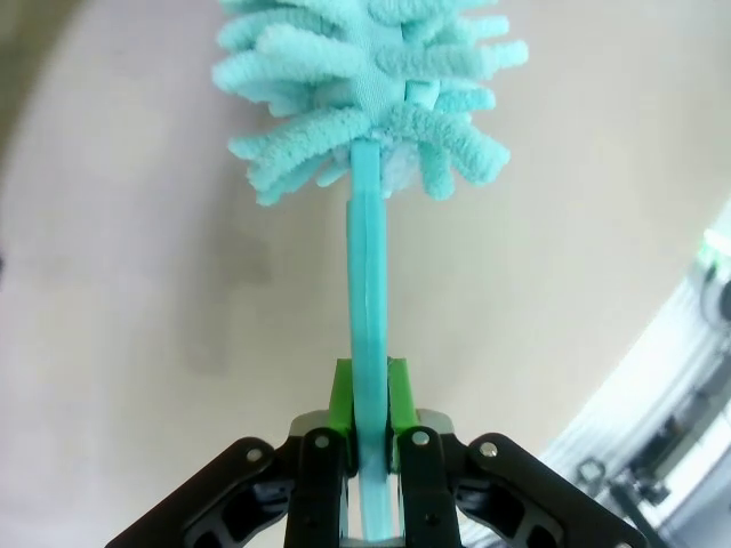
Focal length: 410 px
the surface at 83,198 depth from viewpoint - 14.8 cm.
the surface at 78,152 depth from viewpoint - 14.1 cm.
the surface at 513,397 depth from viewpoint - 27.6 cm.
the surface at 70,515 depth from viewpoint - 19.8 cm.
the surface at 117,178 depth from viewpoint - 15.1 cm.
